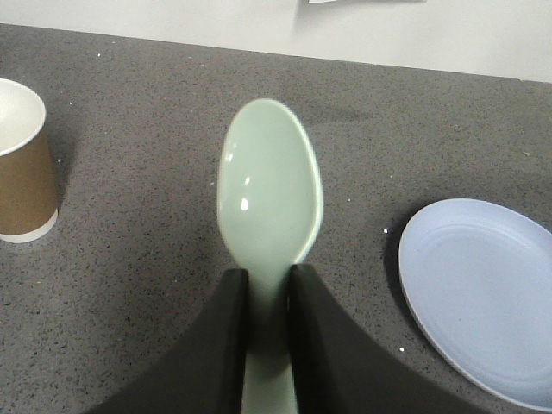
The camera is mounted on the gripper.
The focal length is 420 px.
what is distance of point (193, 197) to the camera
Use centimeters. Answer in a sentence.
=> Point (193, 197) appears at a camera distance of 46.8 centimeters.
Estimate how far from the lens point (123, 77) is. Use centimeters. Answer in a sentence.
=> The distance between the lens and point (123, 77) is 57.8 centimeters.
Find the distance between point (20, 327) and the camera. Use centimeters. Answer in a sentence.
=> The estimated depth of point (20, 327) from the camera is 35.4 centimeters.
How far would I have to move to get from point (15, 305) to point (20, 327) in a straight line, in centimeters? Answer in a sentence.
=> As the crow flies, point (15, 305) to point (20, 327) is 2.0 centimeters.
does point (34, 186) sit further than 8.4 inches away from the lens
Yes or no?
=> Yes
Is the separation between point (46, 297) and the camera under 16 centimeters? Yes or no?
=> No
